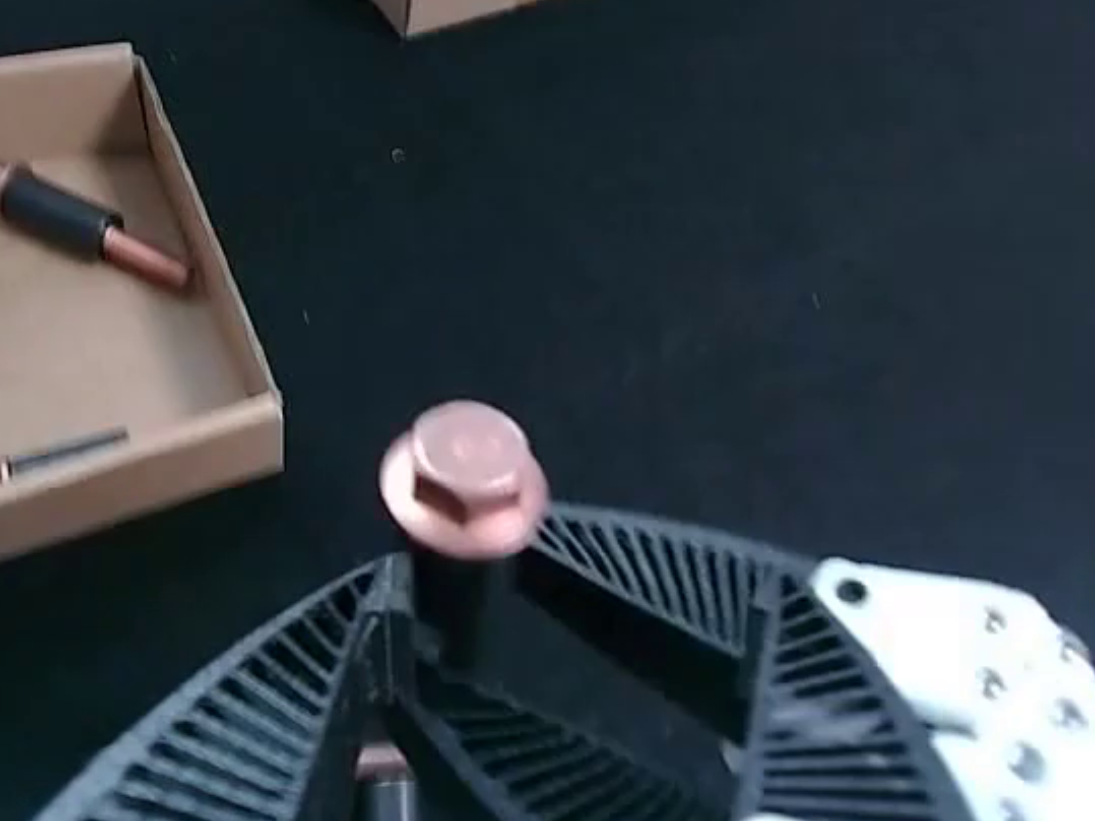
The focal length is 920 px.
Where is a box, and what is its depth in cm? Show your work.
Pixel: (1, 344)
Edge pixels: (5, 59), (72, 534)
Apparent span = sqrt((72 - 5)^2 + (534 - 59)^2) = 480 px
Actual span ≈ 15.4 cm
Depth = focal length * actual span / apparent span = 920 * 15.4 / 480 = 29.5 cm
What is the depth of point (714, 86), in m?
0.433
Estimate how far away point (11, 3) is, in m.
0.358
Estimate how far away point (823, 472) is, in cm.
34.7
